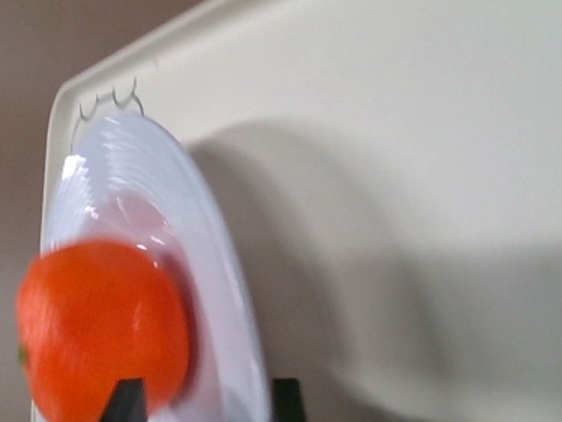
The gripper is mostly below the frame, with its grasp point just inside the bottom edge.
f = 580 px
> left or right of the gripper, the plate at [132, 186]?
left
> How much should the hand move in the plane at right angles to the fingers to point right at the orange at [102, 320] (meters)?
left: 0.037; up: 0.014
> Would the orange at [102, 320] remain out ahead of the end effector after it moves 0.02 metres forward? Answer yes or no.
Yes
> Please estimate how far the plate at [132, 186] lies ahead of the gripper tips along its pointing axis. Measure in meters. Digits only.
0.069
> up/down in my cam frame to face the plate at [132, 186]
up
